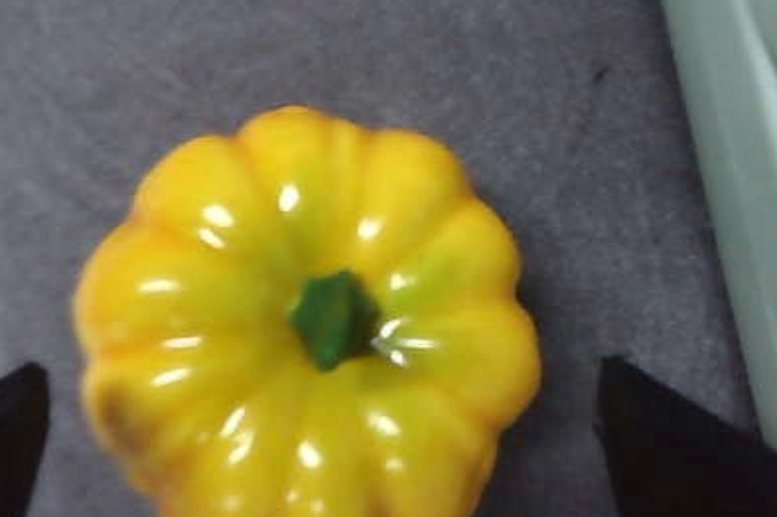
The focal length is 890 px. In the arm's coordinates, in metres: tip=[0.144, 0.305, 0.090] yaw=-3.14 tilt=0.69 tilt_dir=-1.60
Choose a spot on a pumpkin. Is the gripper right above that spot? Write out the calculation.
Pumpkin: pixel (308, 342)
Where the gripper would land: (325, 399)
Offset right in the picture ~ -0.003 m
Offset up in the picture ~ 0.009 m
Picture right, in the arm's axes = (cos(yaw), sin(yaw)) = (cos(-3.14), sin(-3.14)) = (-1.000, -0.002)
Picture up, in the arm's axes = (-sin(yaw), cos(yaw)) = (0.002, -1.000)
Move = offset right * picture right + offset up * picture up = -0.003 * (-1.000, -0.002) + 0.009 * (0.002, -1.000) = (0.003, -0.009) m
New position = tip + move = (0.144, 0.305) + (0.003, -0.009) = (0.147, 0.296) m
Distance to move = sqrt(0.003**2 + (-0.009)**2) = 0.009 m
Lined up (within 0.02 m)? 0.009 < 0.02, so yes
